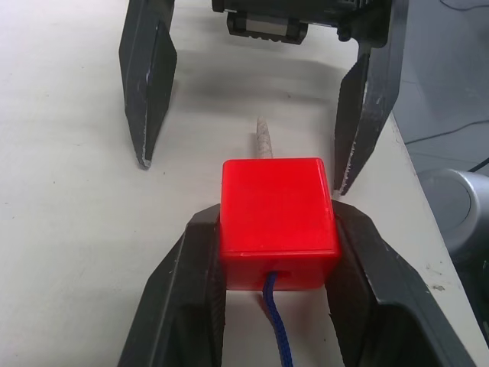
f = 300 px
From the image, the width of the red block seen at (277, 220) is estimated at 1.1 inches.
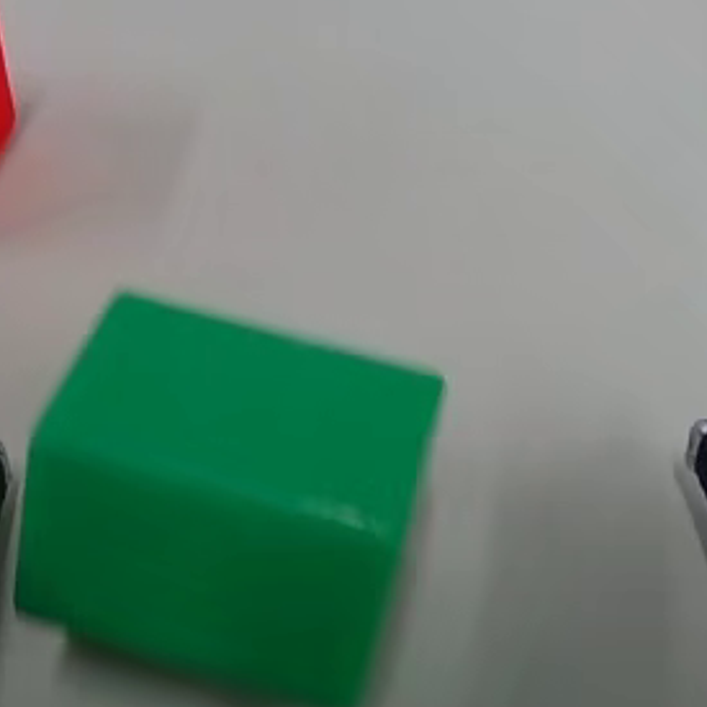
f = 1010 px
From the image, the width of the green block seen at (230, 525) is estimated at 1.2 inches.
